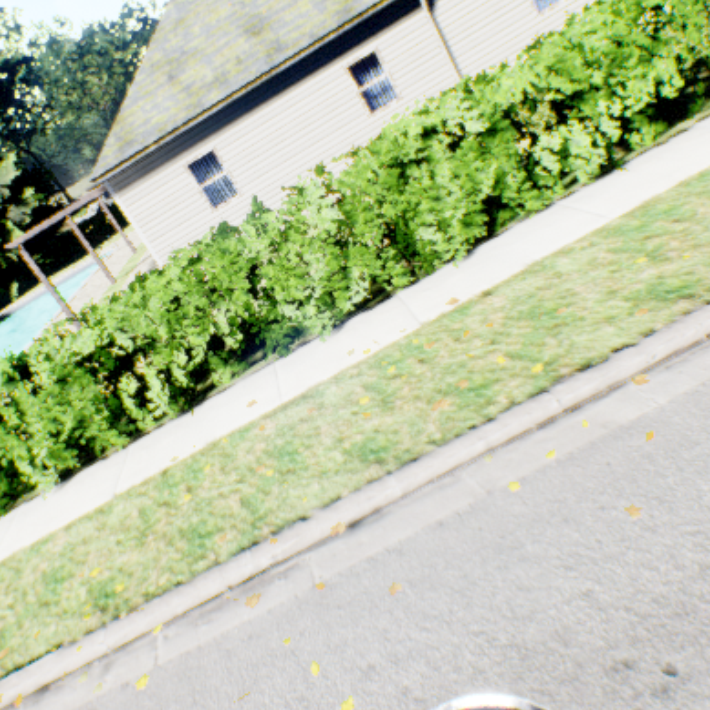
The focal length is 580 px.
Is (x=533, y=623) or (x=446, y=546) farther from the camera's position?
(x=446, y=546)

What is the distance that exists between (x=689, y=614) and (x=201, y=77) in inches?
609

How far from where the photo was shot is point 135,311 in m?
7.01

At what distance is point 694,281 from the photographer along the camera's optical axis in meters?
4.98

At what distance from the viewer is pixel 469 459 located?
467cm

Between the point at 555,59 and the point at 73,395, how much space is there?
7128 millimetres

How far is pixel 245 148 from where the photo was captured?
49.2 feet

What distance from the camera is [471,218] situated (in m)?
7.15

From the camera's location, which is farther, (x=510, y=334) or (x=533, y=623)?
(x=510, y=334)

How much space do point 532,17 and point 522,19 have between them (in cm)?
24

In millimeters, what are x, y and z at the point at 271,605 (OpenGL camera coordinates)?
(-640, -1756, -4432)

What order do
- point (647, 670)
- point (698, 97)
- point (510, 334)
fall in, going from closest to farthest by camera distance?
point (647, 670) → point (510, 334) → point (698, 97)

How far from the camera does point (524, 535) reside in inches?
156

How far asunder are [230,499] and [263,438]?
31.1 inches

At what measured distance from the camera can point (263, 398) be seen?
6871 millimetres

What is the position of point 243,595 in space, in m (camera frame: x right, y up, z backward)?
(-0.88, -1.79, -4.63)

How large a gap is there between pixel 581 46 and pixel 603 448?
4.86 meters

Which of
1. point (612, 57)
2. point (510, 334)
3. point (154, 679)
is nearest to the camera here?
point (154, 679)

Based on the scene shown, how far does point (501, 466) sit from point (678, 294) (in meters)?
1.98

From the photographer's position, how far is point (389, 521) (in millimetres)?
4571

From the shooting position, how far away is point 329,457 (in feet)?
17.5

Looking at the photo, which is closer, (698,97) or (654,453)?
(654,453)

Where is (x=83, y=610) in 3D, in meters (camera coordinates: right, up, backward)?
(-2.42, -2.22, -5.19)
